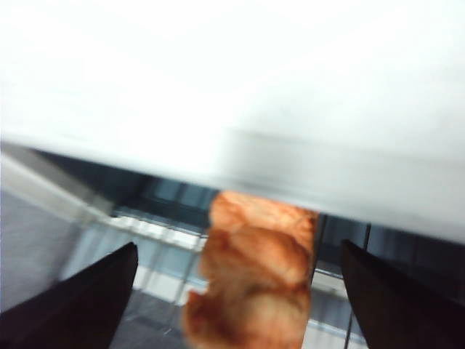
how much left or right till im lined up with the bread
0.004 metres right
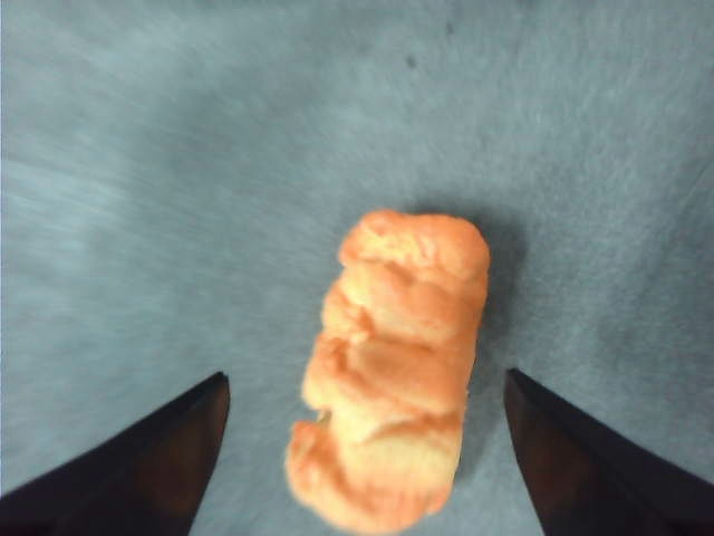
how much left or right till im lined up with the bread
0.007 metres right
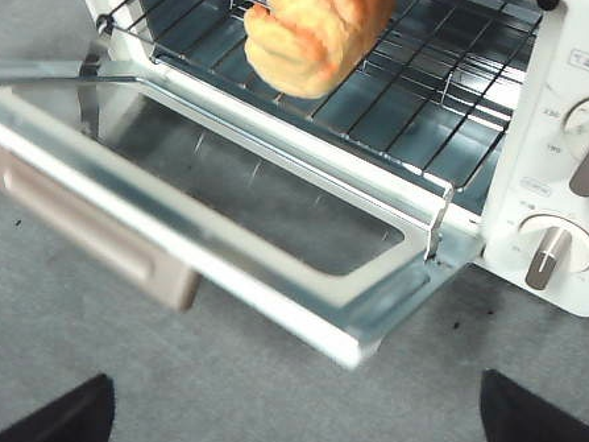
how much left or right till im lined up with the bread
0.012 metres right
